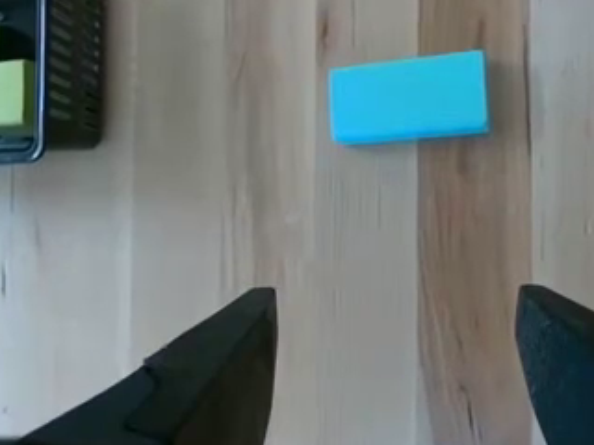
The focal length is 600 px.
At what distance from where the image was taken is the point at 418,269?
23.7 cm

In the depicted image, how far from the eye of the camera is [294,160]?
0.258m

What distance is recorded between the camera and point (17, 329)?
31.2cm

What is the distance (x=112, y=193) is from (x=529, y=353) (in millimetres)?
236

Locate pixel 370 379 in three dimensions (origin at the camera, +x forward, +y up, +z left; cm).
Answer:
(24.3, -6.4, -3.0)

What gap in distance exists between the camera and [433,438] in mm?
233

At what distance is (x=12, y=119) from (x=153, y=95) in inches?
2.42

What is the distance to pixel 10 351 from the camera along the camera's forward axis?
0.313 meters

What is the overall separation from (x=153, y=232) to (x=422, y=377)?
137 mm

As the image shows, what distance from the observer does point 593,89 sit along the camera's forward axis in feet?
0.701

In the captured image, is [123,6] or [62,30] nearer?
[62,30]

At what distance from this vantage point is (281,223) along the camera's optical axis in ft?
0.851

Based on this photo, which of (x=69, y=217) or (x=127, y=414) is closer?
(x=127, y=414)

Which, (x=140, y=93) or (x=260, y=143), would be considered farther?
(x=140, y=93)

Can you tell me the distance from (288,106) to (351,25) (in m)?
0.043

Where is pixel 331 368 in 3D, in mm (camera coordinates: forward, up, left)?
(249, -60, -15)

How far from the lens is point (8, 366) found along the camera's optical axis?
0.313m
